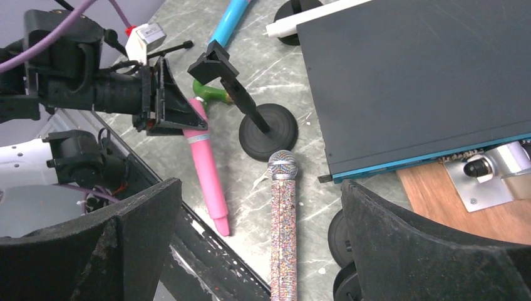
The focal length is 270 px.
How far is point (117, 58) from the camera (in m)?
0.719
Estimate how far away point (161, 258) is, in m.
0.124
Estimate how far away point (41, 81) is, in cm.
31.3
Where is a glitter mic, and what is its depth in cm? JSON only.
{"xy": [282, 168], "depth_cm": 43.0}
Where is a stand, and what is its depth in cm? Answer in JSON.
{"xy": [268, 126], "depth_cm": 47.5}
